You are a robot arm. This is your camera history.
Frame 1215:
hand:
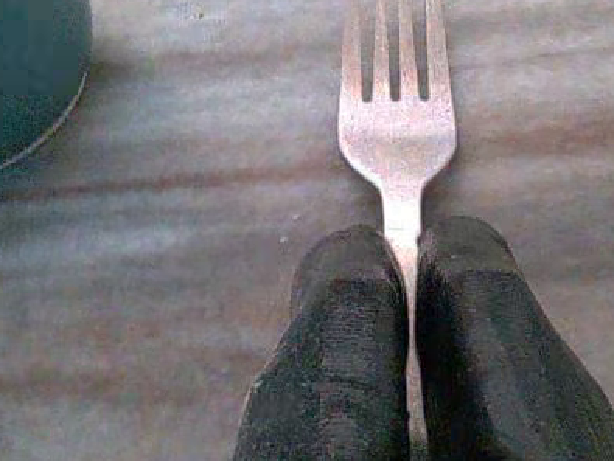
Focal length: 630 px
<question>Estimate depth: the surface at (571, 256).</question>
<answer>The surface at (571, 256) lies at roughly 4.0 in from the camera.</answer>
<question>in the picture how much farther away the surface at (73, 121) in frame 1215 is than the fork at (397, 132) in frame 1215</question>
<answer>Subtracting the depth of the fork at (397, 132) in frame 1215 from that of the surface at (73, 121) in frame 1215 gives 1.3 in.</answer>
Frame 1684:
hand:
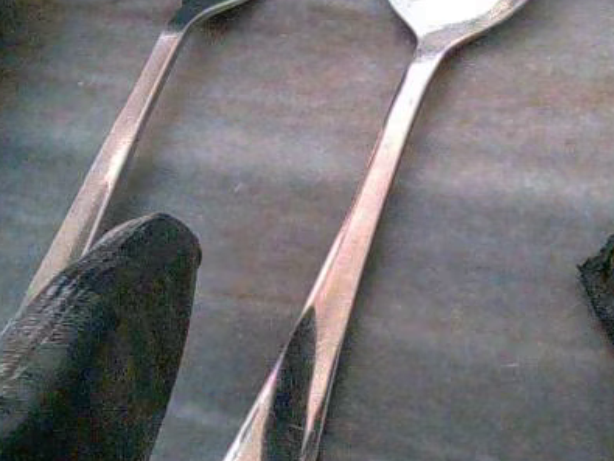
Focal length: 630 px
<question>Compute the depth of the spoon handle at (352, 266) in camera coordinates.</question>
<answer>The spoon handle at (352, 266) lies at roughly 4.5 in from the camera.</answer>
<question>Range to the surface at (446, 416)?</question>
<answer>From the viewpoint of this photo, the surface at (446, 416) is 4.0 in away.</answer>
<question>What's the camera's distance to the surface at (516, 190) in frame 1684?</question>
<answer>The surface at (516, 190) in frame 1684 sits 4.4 in from the camera.</answer>
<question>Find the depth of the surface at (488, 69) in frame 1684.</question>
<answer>The depth at the surface at (488, 69) in frame 1684 is 4.8 in.</answer>
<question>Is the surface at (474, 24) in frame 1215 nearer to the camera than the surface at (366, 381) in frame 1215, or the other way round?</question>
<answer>Measured from the camera, the closer of the surface at (366, 381) in frame 1215 and the surface at (474, 24) in frame 1215 is the surface at (366, 381) in frame 1215.</answer>
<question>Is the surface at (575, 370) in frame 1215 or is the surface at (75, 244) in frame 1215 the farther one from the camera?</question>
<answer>Between the surface at (575, 370) in frame 1215 and the surface at (75, 244) in frame 1215, the greater distance from the camera belongs to the surface at (75, 244) in frame 1215.</answer>
